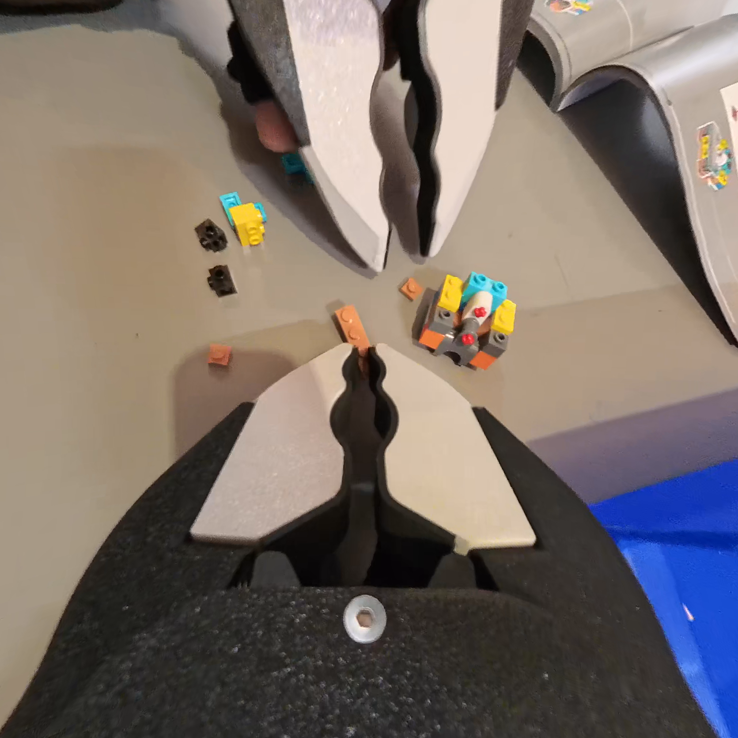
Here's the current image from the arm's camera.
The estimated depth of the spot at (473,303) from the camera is 0.14 m.
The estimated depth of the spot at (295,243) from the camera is 0.16 m.
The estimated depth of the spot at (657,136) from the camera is 0.22 m.
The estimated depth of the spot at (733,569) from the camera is 0.16 m.
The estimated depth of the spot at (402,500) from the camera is 0.07 m.
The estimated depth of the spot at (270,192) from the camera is 0.17 m.
